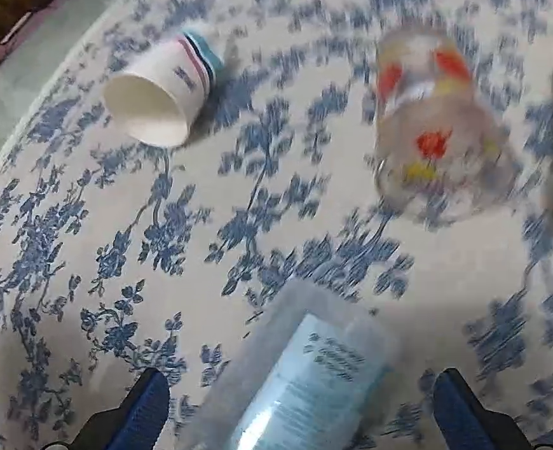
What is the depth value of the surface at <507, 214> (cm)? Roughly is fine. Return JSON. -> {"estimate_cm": 18}
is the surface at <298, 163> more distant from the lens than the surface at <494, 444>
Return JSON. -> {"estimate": true}
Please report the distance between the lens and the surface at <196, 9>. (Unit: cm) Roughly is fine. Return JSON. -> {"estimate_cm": 40}
